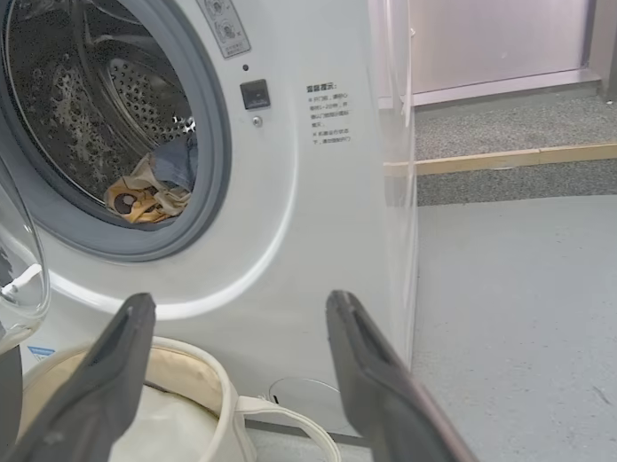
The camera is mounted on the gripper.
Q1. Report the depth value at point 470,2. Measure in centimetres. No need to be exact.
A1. Roughly 115 cm.

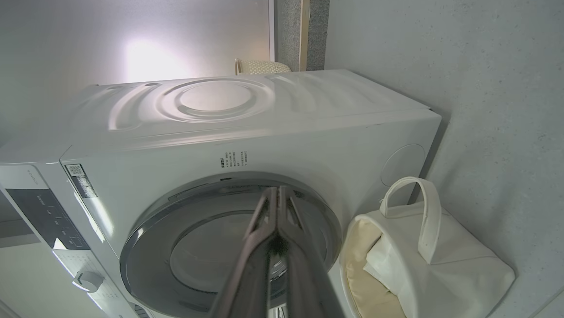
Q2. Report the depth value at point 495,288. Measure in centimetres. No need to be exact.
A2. Roughly 38 cm.

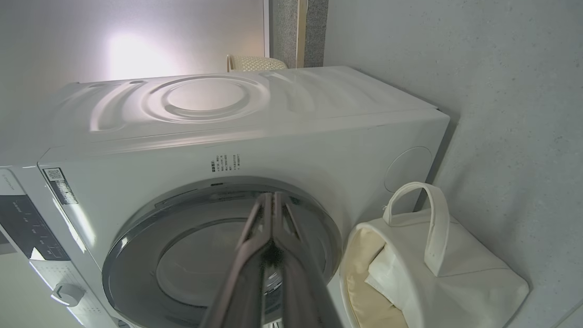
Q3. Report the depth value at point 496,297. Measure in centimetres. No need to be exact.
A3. Roughly 39 cm.

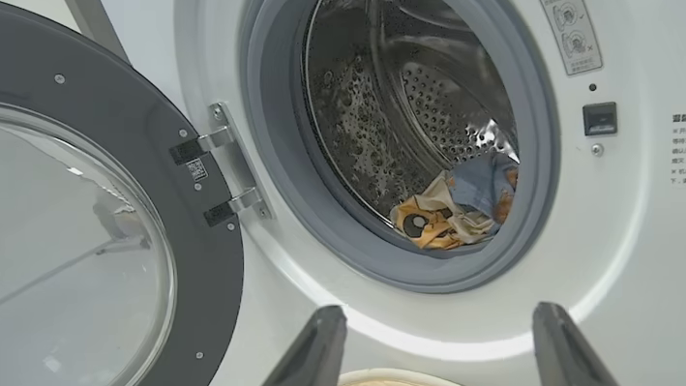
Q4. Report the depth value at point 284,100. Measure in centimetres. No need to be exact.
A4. Roughly 56 cm.

